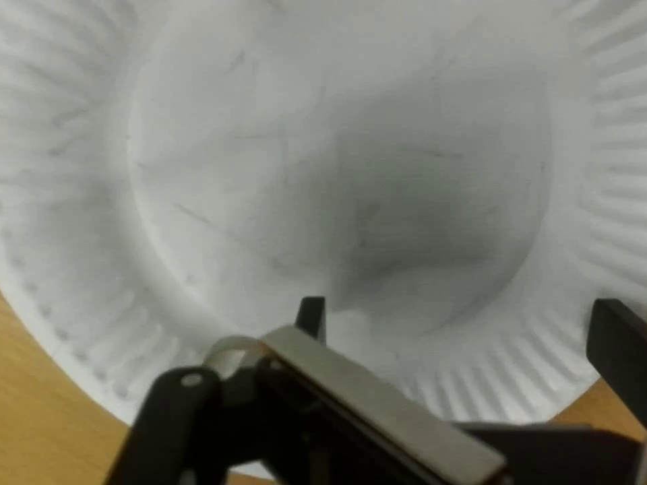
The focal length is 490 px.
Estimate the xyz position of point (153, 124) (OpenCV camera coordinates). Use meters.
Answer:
(-0.056, -0.039, 0.168)

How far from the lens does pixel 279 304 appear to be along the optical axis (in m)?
0.18

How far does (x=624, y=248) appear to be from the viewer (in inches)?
6.28

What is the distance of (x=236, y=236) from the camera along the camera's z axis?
17.6cm

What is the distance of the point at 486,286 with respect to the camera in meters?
0.17

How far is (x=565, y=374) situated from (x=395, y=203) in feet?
0.27

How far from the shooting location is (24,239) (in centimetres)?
16.7

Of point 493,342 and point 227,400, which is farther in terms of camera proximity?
point 493,342

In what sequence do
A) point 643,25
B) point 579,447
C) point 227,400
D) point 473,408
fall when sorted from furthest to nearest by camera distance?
1. point 473,408
2. point 643,25
3. point 227,400
4. point 579,447

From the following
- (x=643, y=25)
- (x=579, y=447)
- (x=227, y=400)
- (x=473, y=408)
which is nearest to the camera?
(x=579, y=447)

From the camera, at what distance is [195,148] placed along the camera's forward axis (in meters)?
0.17

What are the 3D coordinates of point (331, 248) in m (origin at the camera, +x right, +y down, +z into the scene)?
(0.003, 0.002, 0.175)

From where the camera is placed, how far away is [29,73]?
0.530 ft

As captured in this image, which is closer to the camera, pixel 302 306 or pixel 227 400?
pixel 227 400

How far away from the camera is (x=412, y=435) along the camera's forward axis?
8.1cm

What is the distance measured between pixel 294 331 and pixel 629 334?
0.09 meters

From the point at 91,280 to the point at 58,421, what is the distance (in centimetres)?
6.7

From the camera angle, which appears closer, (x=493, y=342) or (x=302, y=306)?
(x=302, y=306)

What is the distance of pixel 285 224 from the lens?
0.17m

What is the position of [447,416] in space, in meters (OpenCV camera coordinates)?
(0.045, 0.063, 0.174)

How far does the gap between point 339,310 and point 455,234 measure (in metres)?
0.05

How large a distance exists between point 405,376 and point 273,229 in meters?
0.07

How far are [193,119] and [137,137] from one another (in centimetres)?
2.0
